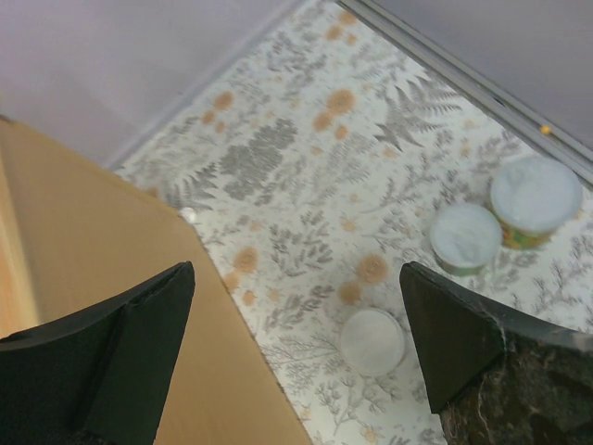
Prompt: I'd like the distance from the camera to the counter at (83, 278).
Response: 27.4 centimetres

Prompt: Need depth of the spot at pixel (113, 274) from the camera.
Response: 31.1 centimetres

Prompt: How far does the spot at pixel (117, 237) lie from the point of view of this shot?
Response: 35.5 centimetres

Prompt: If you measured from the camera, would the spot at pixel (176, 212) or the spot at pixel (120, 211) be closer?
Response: The spot at pixel (120, 211)

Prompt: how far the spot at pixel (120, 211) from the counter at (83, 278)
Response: 13.7 centimetres

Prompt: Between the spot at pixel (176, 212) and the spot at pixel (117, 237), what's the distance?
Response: 20.1 centimetres

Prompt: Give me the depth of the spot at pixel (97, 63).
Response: 58.1 centimetres

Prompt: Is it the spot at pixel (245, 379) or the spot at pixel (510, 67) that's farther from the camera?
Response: The spot at pixel (510, 67)

